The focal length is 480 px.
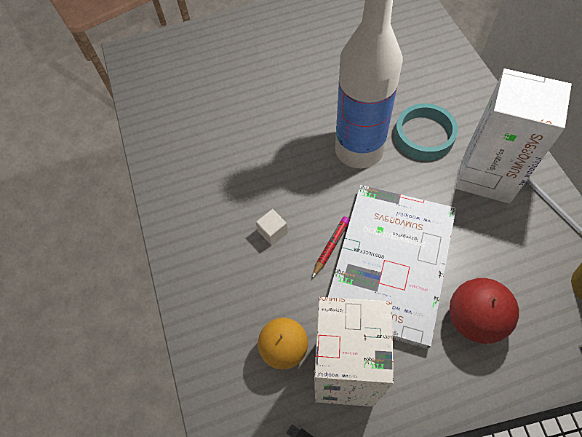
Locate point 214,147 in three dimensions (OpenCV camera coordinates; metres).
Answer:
(-0.121, -0.113, 0.769)

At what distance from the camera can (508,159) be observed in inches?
24.36

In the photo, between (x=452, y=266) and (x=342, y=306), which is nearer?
(x=342, y=306)

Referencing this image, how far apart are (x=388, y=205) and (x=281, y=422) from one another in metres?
0.321

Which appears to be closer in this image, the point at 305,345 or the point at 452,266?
the point at 305,345

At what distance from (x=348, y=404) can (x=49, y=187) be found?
1.693 m

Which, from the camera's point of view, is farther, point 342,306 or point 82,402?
point 82,402

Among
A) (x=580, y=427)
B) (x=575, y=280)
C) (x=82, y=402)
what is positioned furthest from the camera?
(x=82, y=402)

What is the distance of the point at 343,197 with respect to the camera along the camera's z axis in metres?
0.715

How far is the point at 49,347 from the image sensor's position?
62.85 inches

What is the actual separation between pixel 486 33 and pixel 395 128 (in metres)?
1.703

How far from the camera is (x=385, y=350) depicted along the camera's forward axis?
43.9cm

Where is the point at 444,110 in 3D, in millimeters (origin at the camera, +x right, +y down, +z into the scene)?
(238, -168, 751)

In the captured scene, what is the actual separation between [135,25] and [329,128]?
188.1 cm

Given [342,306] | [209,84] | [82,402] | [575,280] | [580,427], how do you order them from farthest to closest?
[82,402] > [209,84] > [575,280] > [580,427] > [342,306]

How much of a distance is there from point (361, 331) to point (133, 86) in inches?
24.19

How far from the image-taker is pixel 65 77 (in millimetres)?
2157

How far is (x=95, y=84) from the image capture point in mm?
2127

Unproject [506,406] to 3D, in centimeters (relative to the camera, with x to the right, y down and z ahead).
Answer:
(25.6, 22.4, 57.3)

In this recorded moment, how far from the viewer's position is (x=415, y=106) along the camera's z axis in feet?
2.483

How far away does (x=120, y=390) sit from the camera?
152.2 centimetres

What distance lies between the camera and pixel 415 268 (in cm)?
64.0

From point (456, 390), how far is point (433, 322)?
8.4 cm
